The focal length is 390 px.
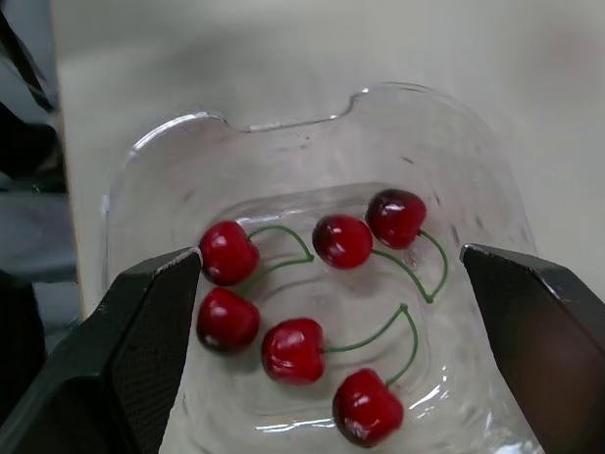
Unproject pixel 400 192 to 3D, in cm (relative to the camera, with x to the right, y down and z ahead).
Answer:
(5.1, -1.8, 20.1)

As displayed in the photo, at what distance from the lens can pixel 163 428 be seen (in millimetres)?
71

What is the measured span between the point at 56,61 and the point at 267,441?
10.70 inches

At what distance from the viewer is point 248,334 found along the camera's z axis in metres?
0.187

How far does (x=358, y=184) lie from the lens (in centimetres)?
21.9

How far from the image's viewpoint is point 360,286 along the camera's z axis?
207mm

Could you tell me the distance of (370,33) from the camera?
0.245 metres

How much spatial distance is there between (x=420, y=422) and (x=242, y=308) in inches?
4.05

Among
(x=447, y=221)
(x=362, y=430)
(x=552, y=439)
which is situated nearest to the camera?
(x=552, y=439)

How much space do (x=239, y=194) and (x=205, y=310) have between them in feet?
0.228

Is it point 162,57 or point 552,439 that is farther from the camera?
point 162,57

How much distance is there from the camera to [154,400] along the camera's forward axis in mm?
68

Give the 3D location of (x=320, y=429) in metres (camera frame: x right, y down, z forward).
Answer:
(0.009, 0.099, 0.188)

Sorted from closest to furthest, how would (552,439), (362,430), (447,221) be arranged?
(552,439) → (362,430) → (447,221)

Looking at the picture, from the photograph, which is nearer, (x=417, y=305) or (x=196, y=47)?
(x=417, y=305)

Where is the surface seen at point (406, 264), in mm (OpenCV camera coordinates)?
(56, 20, 208)

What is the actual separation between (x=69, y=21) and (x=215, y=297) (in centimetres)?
22.6

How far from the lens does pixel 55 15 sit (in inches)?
10.49

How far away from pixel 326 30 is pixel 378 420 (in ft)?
0.743

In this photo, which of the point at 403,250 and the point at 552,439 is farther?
the point at 403,250

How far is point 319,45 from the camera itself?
245 mm

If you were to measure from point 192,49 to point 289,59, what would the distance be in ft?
0.210

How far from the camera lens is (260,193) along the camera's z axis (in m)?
0.221
